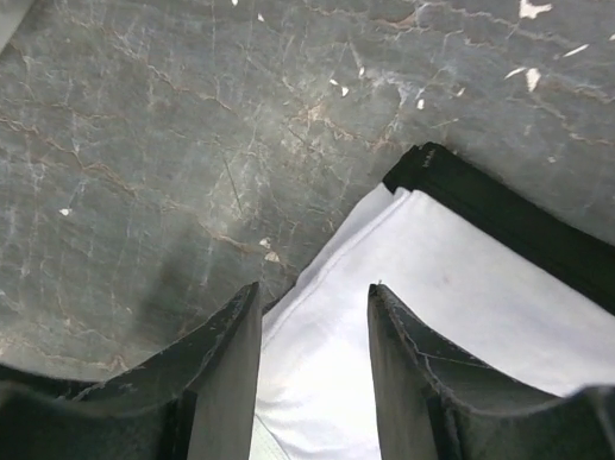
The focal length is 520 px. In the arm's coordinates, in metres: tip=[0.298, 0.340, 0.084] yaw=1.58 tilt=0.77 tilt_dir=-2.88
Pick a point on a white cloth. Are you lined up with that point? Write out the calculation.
White cloth: at (488, 300)
Spot straight below the gripper: (356, 250)
Offset right in the picture: about 0.056 m
Offset up in the picture: about -0.019 m
Picture right, in the arm's axes = (cos(yaw), sin(yaw)) = (cos(1.58), sin(1.58)) = (-0.009, 1.000)
Picture up, in the arm's axes = (-sin(yaw), cos(yaw)) = (-1.000, -0.009)
Move = offset right * picture right + offset up * picture up = 0.056 * (-0.009, 1.000) + (-0.019) * (-1.000, -0.009) = (0.018, 0.056) m
Goal = tip + move = (0.298, 0.340) + (0.018, 0.056) = (0.316, 0.396) m
Length of the move = sqrt(0.018^2 + 0.056^2) = 0.059 m
Lined up (within 0.02 m)? 0.059 >= 0.02, so no
